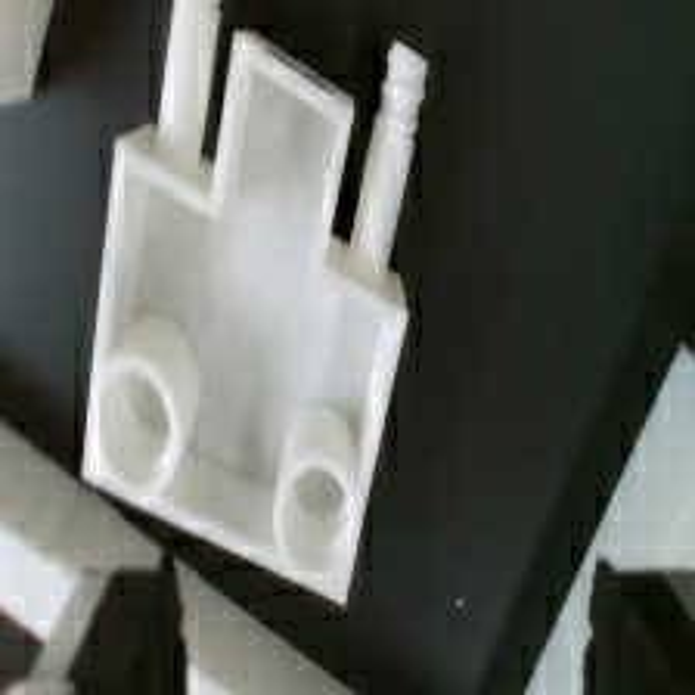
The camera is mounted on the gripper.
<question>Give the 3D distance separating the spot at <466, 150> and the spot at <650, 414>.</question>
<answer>About 4.1 inches</answer>
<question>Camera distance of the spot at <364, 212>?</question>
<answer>About 6.9 inches</answer>
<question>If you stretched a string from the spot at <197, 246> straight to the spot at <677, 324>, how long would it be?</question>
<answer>About 7.8 inches</answer>
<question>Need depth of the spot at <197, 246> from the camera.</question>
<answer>About 7.6 inches</answer>
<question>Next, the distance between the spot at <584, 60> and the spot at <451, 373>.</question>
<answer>About 3.3 inches</answer>
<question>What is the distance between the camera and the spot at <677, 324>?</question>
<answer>About 8.0 inches</answer>
